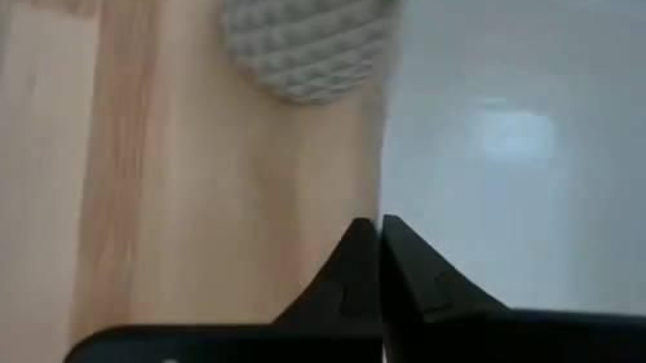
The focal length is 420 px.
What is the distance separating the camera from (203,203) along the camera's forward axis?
0.267m

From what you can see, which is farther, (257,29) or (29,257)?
(257,29)

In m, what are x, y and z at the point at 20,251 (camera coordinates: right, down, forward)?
(-0.155, 0.036, 0.212)

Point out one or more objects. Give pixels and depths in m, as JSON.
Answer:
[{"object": "plant pot", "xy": [293, 26], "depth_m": 0.249}]

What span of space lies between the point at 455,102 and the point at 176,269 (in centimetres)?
18.9

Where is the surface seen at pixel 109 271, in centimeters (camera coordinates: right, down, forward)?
(-11.8, 5.0, 23.0)

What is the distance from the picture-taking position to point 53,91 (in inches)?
9.40

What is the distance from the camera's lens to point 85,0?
0.262 metres

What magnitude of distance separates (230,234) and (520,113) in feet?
0.633

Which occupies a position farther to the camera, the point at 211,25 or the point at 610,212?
the point at 211,25

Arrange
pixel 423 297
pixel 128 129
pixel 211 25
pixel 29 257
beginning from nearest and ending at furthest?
pixel 423 297 < pixel 29 257 < pixel 128 129 < pixel 211 25

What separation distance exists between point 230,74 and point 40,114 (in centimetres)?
12.3

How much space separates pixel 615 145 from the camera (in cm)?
25.1

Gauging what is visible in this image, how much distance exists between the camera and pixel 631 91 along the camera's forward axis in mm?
250

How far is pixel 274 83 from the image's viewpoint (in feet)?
0.989

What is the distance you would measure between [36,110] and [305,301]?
0.782 ft

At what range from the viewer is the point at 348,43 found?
0.829 feet

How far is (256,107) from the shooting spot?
12.10 inches
